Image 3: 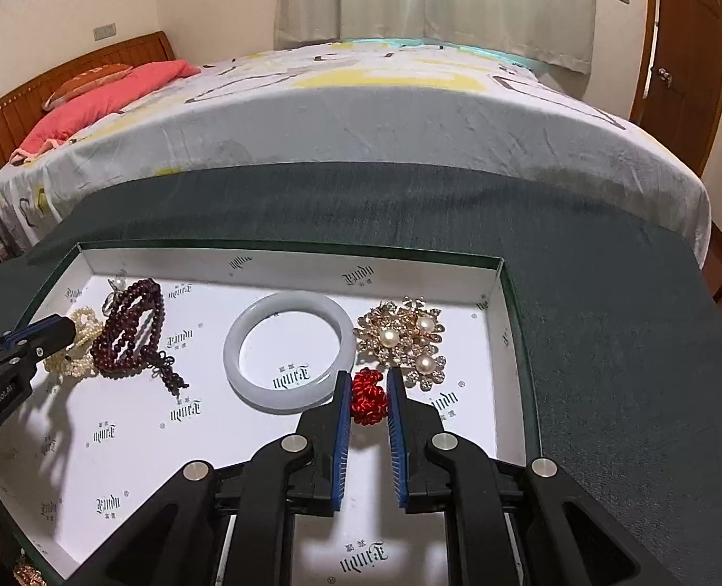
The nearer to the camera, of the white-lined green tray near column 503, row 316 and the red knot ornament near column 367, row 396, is the red knot ornament.
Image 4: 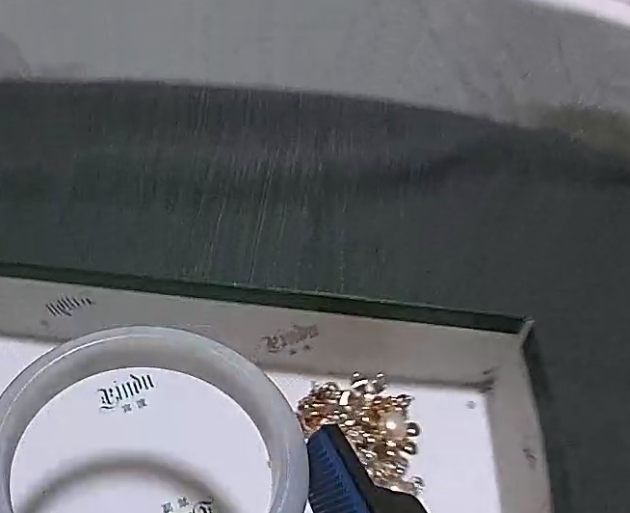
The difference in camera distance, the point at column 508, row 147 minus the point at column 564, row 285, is 8.8cm.
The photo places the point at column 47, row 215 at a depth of 25.4cm.
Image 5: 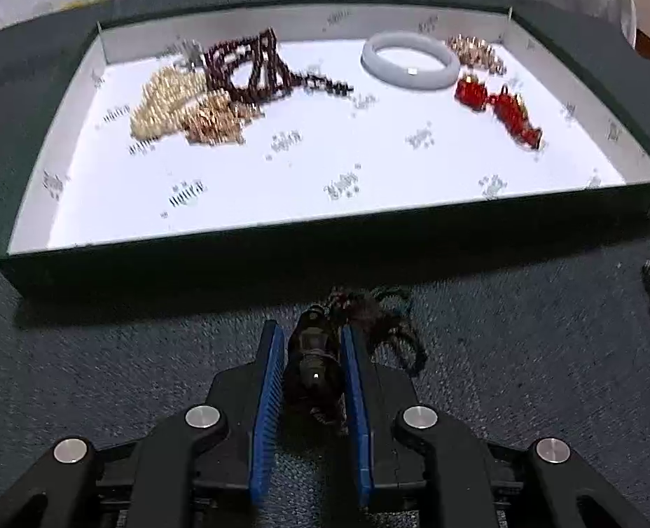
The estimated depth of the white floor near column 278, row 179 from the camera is 20.2cm.
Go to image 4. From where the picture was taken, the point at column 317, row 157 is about 31.4cm away.
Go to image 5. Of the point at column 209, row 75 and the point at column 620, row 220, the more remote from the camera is the point at column 209, row 75.
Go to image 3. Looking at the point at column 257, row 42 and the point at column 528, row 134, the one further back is the point at column 257, row 42.
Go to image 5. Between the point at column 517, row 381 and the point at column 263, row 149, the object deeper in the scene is the point at column 263, row 149.
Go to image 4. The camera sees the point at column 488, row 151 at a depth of 34.8cm.
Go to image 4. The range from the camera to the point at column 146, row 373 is 18.6cm.
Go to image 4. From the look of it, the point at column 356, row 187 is 30.1cm from the camera.
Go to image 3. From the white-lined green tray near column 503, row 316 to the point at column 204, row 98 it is 59.7cm.
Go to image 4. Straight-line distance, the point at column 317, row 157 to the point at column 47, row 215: 14.3cm.
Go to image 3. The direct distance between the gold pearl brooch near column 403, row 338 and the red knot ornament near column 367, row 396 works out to 4.8cm.
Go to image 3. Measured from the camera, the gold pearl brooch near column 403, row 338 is 15.6cm away.
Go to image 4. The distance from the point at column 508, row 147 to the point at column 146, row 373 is 27.0cm.
